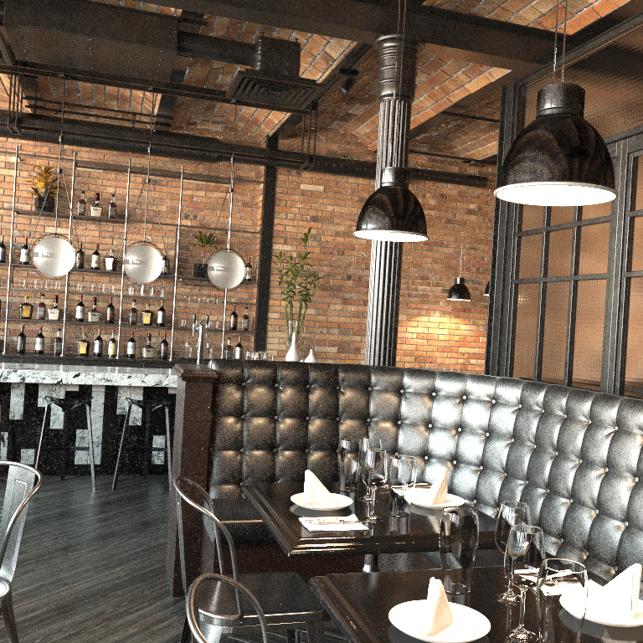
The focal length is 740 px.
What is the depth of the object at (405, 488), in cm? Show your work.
Opposite edges: (387, 489), (431, 485)
True size: about 18.7 cm
Apparent size = sqrt((431 - 387)^2 + (489 - 485)^2) = 44 px
Depth = focal length * true size / apparent size = 740 * 18.7 / 44 = 314.5 cm
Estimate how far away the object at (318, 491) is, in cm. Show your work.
Opposite edges: (305, 470), (352, 504)
True size: about 21.5 cm
Apparent size = sqrt((352 - 305)^2 + (504 - 470)^2) = 58 px
Depth = focal length * true size / apparent size = 740 * 21.5 / 58 = 274.3 cm
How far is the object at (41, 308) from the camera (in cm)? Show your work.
Opposite edges: (43, 293), (40, 320)
True size: about 29.2 cm
Apparent size = sqrt((43 - 40)^2 + (320 - 293)^2) = 27 px
Depth = focal length * true size / apparent size = 740 * 29.2 / 27 = 800.3 cm
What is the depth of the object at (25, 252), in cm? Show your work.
Opposite edges: (26, 237), (26, 264)
True size: about 29.1 cm
Apparent size = 264 - 237 = 27 px
Depth = focal length * true size / apparent size = 740 * 29.1 / 27 = 797.6 cm
